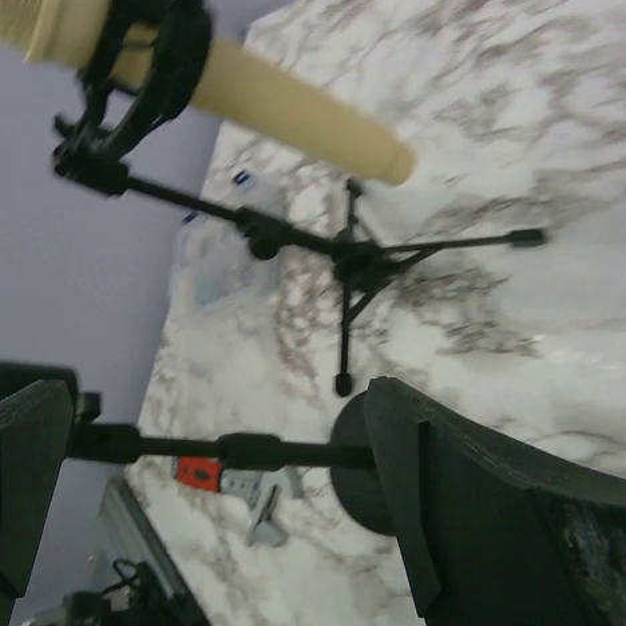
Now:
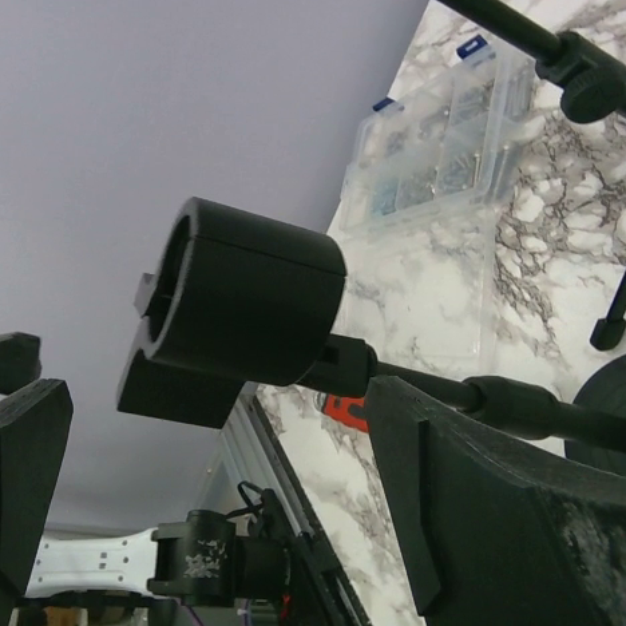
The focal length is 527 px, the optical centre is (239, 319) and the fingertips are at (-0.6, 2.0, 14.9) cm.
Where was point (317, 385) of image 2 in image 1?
[104, 458]
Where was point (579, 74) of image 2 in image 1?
[254, 231]
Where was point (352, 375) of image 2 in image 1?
[123, 449]
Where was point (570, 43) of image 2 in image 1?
[243, 215]
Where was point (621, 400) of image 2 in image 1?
[351, 432]
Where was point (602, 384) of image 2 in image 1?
[342, 423]
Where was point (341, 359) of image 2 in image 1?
[114, 439]
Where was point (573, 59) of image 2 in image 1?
[248, 223]
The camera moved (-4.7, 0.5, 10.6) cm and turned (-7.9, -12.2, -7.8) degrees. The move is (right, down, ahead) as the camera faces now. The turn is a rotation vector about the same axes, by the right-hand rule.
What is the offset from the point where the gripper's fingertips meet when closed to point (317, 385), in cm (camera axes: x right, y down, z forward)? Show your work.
Same point in image 1: (104, 458)
Lens distortion: small
Corrected for the turn = (104, 458) rotated by (7.9, 12.2, 7.8) degrees = (209, 368)
Parallax in x = 209 - 317 = -108 px
Pixels from centre = 209 - 239 = -30 px
Depth = (focal length × move right - pixels from centre × move ahead) / parallax = (527 × (-4.7) - (-30) × 10.6) / (-108) = (-2476.9 - (-318)) / (-108) = -2158.9 / (-108) = 20.0 cm
Right of the camera = (x - centre x) × depth / focal length = (317 - 239) × 20.0 / 527 = 3.0 cm
Down from the camera = (y - centre y) × depth / focal length = (385 - 319) × 20.0 / 527 = 2.5 cm
Offset = (right, down, depth) - fingertips = (3.0, 2.5, 20.0) - (-0.6, 2.0, 14.9) = (3.6, 0.5, 5.1) cm
Between the fingers? no
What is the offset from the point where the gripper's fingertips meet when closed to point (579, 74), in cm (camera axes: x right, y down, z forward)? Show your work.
Same point in image 1: (254, 231)
Lens distortion: small
Corrected for the turn = (254, 231) rotated by (7.9, 12.2, 7.8) degrees = (389, 161)
Parallax in x = 389 - 579 = -190 px
Pixels from centre = 389 - 239 = 150 px
Depth = (focal length × move right - pixels from centre × move ahead) / parallax = (527 × (-4.7) - 150 × 10.6) / (-190) = (-2476.9 - 1590) / (-190) = -4066.9 / (-190) = 21.4 cm
Right of the camera ≈ 14.1 cm
Down from the camera ≈ -10.1 cm
Offset = (right, down, depth) - fingertips = (14.1, -10.1, 21.4) - (-0.6, 2.0, 14.9) = (14.7, -12.1, 6.5) cm
Between the fingers? no
